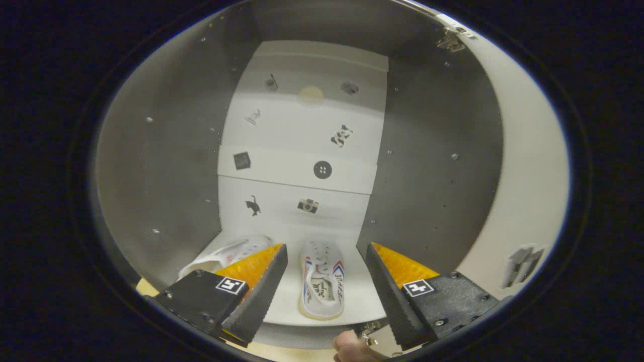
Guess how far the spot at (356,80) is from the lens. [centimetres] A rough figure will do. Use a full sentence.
The spot at (356,80) has a depth from the camera of 30 centimetres.

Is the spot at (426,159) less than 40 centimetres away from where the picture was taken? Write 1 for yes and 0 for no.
1

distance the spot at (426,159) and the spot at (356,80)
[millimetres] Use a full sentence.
As the crow flies, the spot at (426,159) to the spot at (356,80) is 271 millimetres.

